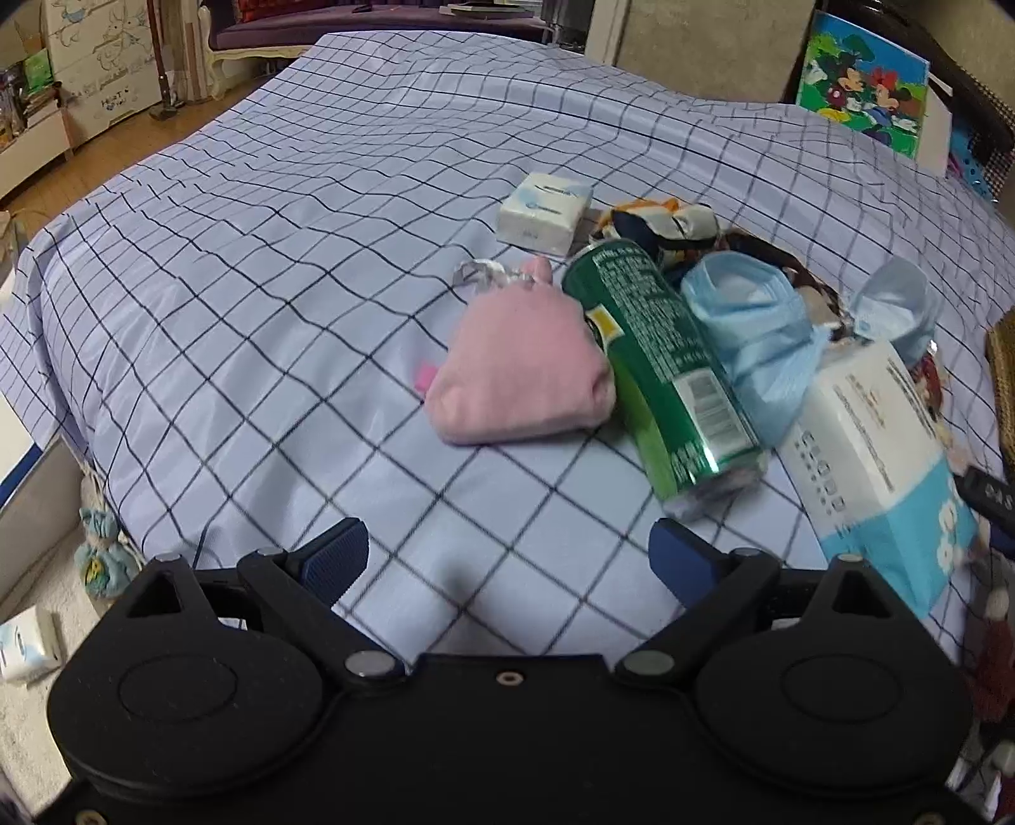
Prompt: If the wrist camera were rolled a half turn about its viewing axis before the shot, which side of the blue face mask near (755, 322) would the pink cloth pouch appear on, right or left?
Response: right

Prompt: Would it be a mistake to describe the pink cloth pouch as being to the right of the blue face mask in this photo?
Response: yes

